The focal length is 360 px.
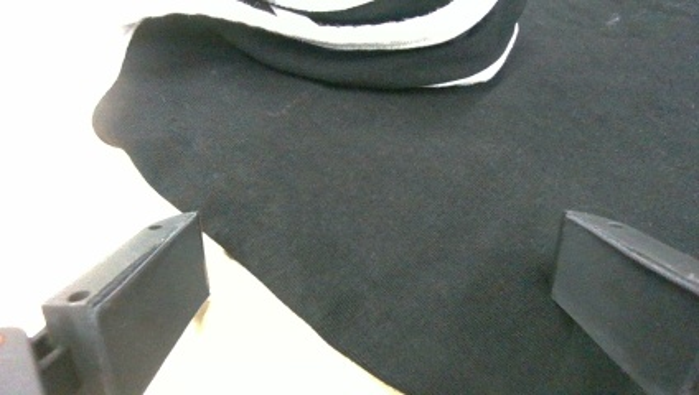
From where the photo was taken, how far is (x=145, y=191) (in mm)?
101

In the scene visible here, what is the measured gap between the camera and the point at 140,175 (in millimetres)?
104

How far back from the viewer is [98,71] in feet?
0.429

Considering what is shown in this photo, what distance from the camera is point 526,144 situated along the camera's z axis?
11.1 centimetres

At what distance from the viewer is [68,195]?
4.49 inches

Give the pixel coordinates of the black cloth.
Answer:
[396, 204]

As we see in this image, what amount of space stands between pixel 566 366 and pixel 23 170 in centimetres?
16.8

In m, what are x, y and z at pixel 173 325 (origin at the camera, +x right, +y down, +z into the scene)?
(-0.035, 0.026, 0.072)

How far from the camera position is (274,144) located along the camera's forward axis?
110 mm

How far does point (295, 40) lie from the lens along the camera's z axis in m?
0.122

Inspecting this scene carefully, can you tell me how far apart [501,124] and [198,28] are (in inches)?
4.59

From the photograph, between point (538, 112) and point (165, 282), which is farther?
point (538, 112)

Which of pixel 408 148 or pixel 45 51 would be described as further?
pixel 45 51

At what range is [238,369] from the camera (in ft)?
0.304

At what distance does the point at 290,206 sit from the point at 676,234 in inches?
4.09

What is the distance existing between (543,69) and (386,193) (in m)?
0.088

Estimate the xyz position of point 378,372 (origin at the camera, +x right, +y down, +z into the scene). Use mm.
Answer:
(7, 45, 91)

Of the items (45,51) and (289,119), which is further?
(45,51)
